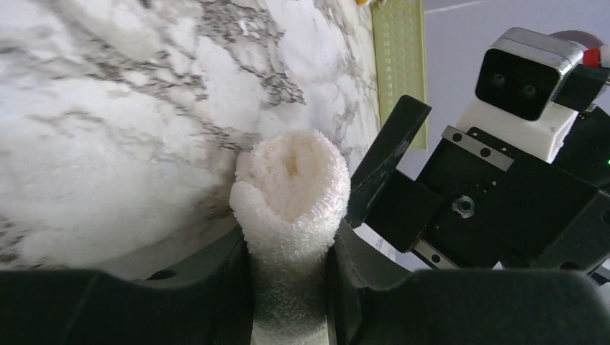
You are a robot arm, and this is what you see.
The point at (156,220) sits 0.118 metres from the camera.
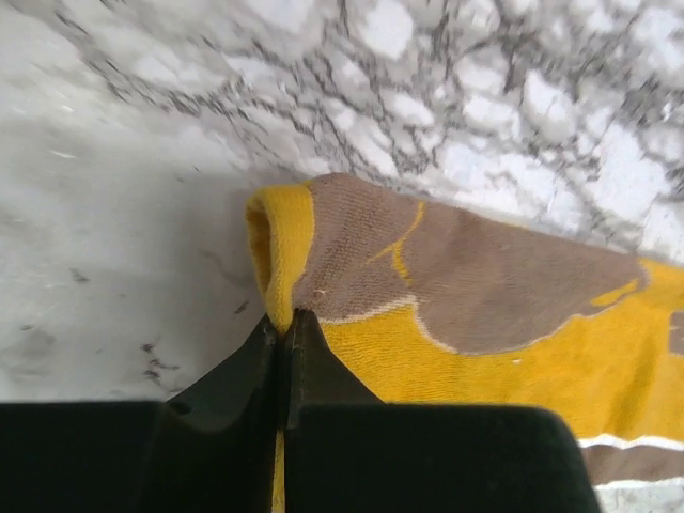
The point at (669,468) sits 0.314 metres from the camera.
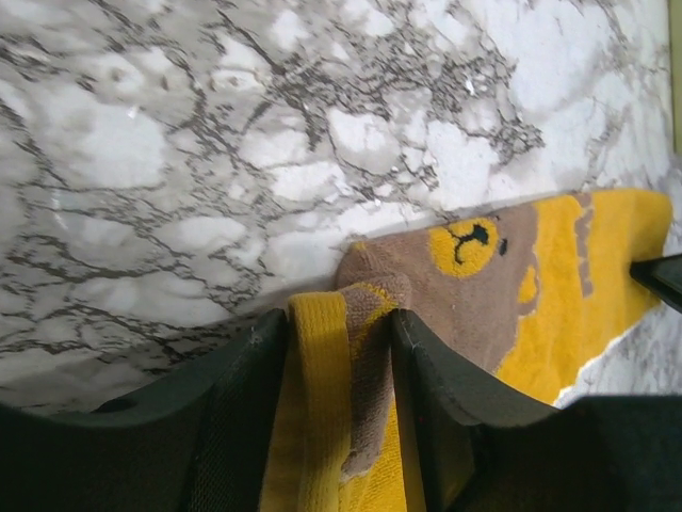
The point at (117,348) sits 0.119 metres from the camera.
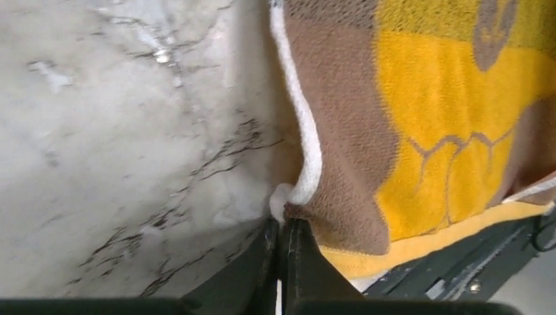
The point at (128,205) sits 0.117 metres from the camera.
